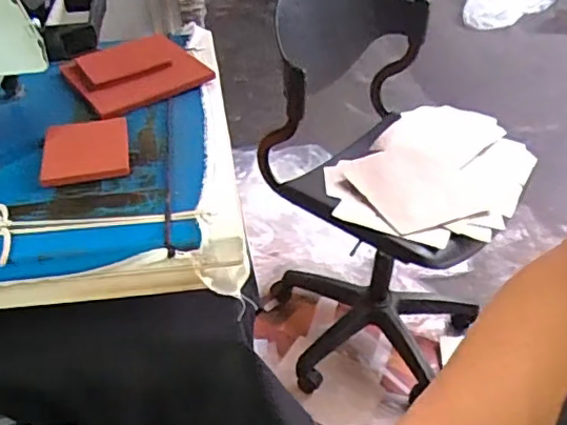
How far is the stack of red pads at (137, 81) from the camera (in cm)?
64.8
